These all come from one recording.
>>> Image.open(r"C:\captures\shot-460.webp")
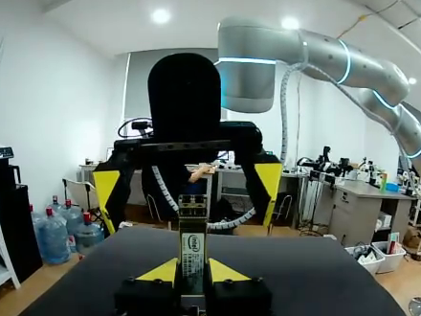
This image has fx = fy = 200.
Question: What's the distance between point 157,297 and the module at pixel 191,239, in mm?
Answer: 40

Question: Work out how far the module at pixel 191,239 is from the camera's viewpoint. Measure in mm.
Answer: 95

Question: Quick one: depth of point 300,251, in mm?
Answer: 463

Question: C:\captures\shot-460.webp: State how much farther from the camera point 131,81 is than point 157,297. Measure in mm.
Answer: 2893

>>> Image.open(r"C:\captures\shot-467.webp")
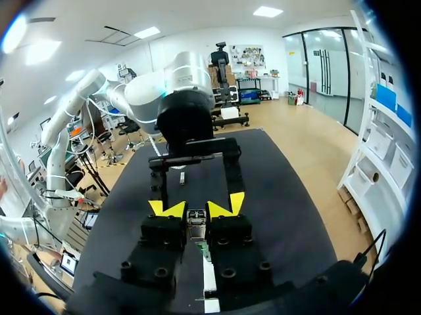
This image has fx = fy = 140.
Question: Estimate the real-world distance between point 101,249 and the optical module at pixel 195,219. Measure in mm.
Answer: 388

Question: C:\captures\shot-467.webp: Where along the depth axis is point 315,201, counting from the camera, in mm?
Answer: 913

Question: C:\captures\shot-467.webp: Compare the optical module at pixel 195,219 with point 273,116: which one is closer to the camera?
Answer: optical module at pixel 195,219

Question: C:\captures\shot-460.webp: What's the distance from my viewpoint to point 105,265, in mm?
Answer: 340

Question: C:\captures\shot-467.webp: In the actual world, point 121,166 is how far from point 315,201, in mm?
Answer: 2722

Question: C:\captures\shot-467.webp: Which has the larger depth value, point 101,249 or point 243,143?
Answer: point 243,143

